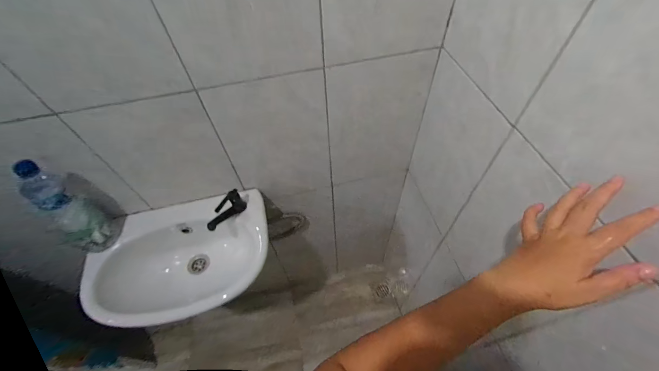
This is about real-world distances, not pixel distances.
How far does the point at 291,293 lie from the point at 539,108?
1256mm

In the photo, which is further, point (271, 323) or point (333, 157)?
point (271, 323)

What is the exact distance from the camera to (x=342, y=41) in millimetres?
549

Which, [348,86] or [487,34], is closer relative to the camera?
[487,34]

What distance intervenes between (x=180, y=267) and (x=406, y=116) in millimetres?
736

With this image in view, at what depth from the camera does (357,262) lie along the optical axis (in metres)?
1.484

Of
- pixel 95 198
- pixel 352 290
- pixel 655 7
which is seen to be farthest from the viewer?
pixel 352 290

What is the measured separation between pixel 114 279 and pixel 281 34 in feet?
2.368

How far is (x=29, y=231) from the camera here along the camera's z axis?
614 millimetres

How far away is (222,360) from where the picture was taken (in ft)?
4.146

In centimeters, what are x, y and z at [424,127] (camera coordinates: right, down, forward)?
(24.5, -15.1, 74.4)

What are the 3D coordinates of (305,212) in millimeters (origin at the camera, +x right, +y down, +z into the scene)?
(-83, 92, 996)

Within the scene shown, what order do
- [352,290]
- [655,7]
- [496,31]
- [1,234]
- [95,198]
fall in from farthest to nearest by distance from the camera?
[352,290] → [95,198] → [1,234] → [496,31] → [655,7]

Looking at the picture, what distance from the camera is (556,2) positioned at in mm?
348

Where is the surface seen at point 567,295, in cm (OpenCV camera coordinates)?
(23.4, 10.8, 28.2)

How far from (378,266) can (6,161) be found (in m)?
1.383

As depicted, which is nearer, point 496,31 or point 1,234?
point 496,31

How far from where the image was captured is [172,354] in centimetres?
122.3

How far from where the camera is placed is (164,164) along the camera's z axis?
0.693 m

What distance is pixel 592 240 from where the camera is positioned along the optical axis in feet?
0.947

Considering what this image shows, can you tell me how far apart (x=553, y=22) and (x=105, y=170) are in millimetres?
909

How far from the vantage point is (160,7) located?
1.445 ft

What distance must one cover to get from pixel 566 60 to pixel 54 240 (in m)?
1.039
